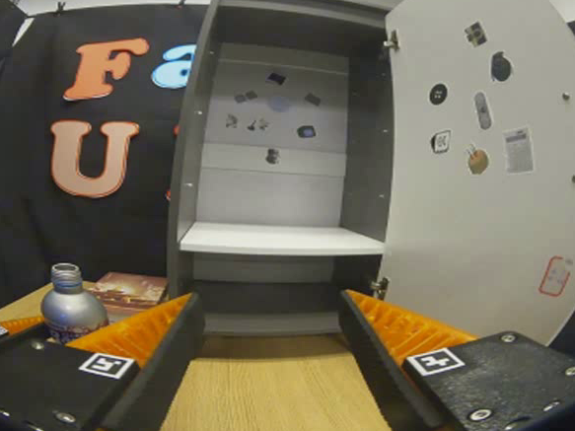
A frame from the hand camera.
Input: Which lies at a shorter distance from the camera: the spot at pixel (409, 269) or the spot at pixel (372, 138)? Return JSON.
Output: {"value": "spot at pixel (409, 269)"}
Input: What distance is the spot at pixel (65, 168) from the camera at? (in m) Return JSON.
Output: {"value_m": 0.84}
Input: More than 1 m between the camera and the spot at pixel (184, 192)? Return JSON.
Output: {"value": false}
